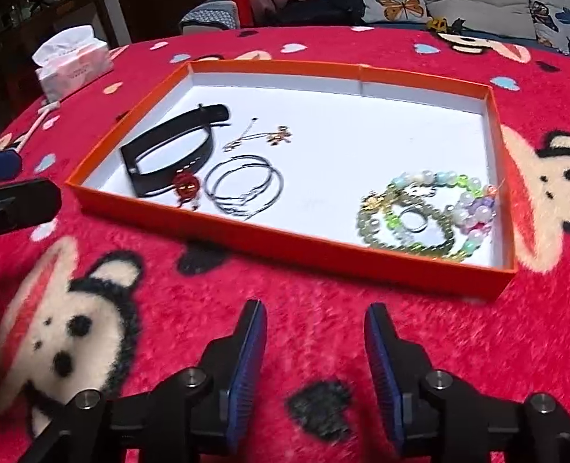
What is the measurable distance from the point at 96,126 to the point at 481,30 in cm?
161.5

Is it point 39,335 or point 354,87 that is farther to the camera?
point 354,87

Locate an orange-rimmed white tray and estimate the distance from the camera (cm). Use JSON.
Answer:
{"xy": [300, 246], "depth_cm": 18.2}

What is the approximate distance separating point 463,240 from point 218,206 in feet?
0.523

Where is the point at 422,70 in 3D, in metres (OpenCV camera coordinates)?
(0.143, -0.169, 0.326)

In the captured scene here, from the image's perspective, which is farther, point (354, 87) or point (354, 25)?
point (354, 25)

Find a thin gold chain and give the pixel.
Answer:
(258, 134)

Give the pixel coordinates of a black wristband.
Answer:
(173,157)

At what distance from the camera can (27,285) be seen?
21.8cm

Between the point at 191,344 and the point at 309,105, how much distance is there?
225 mm

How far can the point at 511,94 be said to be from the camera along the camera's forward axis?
0.284 meters

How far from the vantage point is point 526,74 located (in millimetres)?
309

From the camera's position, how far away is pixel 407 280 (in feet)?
0.574

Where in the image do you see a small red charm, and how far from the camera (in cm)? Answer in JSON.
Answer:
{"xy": [185, 184], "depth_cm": 24.4}

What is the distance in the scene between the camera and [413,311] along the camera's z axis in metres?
0.173

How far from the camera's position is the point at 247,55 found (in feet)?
1.354

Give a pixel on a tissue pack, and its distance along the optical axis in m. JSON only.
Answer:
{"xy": [70, 63], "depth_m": 0.426}

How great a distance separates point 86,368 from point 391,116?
0.291 meters

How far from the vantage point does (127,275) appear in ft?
0.693

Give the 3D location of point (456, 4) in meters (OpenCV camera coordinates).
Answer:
(0.787, -1.059, 1.271)

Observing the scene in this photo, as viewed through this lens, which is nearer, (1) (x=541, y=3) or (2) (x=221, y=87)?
(2) (x=221, y=87)

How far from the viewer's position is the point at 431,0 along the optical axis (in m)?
1.335
